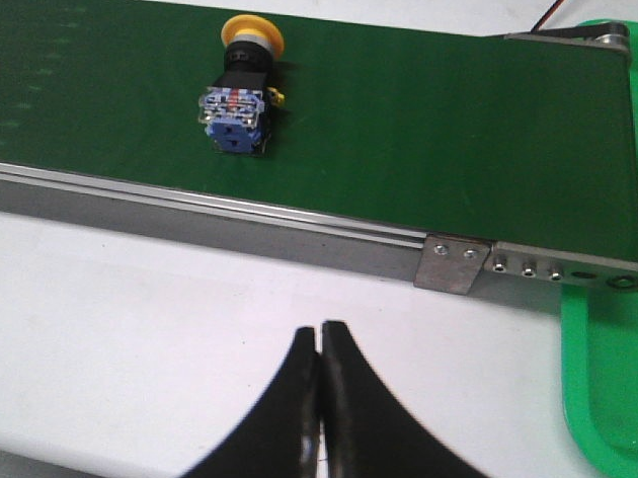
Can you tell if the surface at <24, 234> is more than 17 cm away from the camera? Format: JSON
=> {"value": true}
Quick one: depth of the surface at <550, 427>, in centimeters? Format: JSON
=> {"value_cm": 27.7}
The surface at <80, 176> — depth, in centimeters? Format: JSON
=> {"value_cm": 28.8}
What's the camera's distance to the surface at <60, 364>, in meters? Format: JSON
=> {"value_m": 0.316}
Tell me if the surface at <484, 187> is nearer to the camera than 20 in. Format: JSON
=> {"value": true}
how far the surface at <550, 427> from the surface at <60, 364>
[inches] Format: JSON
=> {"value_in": 11.5}
